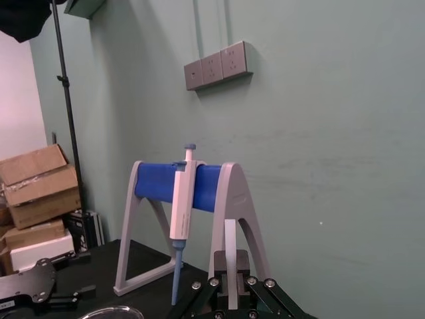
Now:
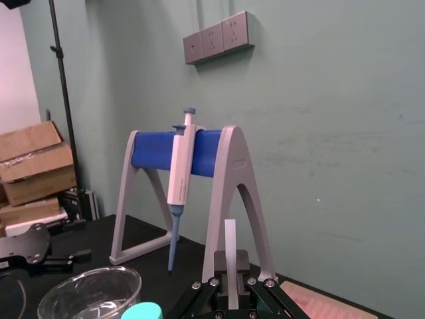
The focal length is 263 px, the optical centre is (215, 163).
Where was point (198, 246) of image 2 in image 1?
[202, 273]
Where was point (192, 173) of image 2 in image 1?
[193, 207]
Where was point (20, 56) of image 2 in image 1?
[28, 81]
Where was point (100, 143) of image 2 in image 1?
[104, 165]
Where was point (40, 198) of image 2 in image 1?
[45, 220]
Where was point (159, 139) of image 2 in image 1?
[161, 172]
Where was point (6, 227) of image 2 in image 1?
[12, 251]
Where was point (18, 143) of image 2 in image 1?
[25, 167]
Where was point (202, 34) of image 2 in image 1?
[202, 62]
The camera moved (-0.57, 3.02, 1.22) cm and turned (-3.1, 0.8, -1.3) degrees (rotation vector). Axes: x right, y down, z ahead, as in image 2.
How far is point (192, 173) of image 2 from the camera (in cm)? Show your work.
Same point in image 1: (193, 207)
Lens distortion: small
With the camera's turn undone = (193, 207) rotated by (3.1, -0.8, 1.3) degrees = (189, 192)
Disparity in y = 192 - 173 = 19 px
Pixels from centre = 192 - 163 = 29 px
Depth = (focal length * move down - pixels from centre * move ahead) / disparity = (263 * 3.02 - 29 * 1.22) / 19 = (794.26 - 35.38) / 19 = 758.88 / 19 = 39.9 cm
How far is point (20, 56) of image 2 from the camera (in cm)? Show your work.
Same point in image 1: (28, 81)
Lens distortion: small
With the camera's turn undone = (28, 81) rotated by (3.1, -0.8, 1.3) degrees = (21, 60)
Disparity in y = 60 - 56 = 4 px, too small to triangulate
Estimated depth: about 223.1 cm
